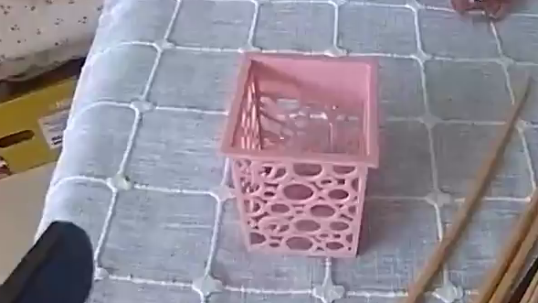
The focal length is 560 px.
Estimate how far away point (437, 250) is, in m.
0.33
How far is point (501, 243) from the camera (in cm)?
33.8
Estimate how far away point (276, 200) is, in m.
0.29
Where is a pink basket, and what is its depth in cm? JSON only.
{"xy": [301, 189], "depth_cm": 28.8}
